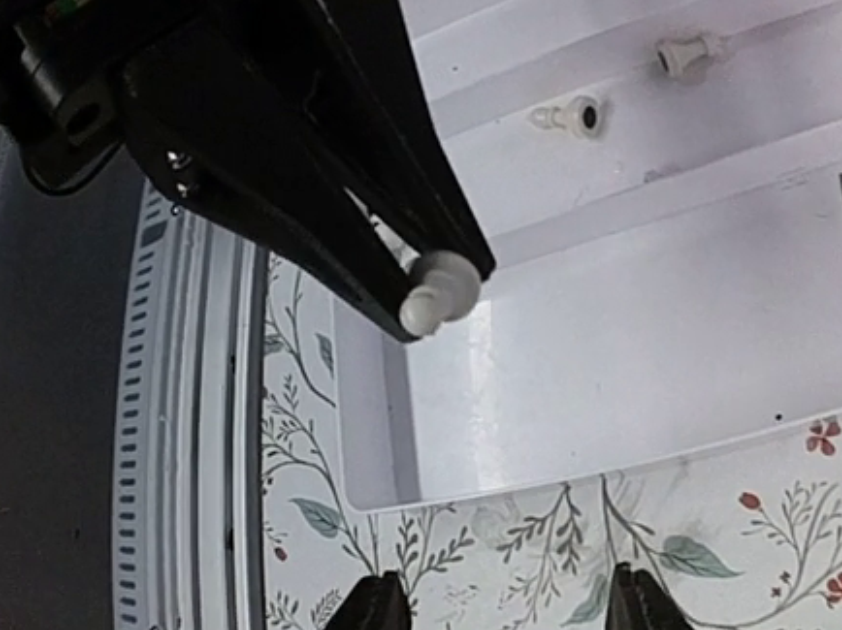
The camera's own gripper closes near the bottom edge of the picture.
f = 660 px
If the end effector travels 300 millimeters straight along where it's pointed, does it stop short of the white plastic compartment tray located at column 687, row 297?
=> no
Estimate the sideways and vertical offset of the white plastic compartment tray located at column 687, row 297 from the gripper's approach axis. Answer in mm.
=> right by 77, down by 35
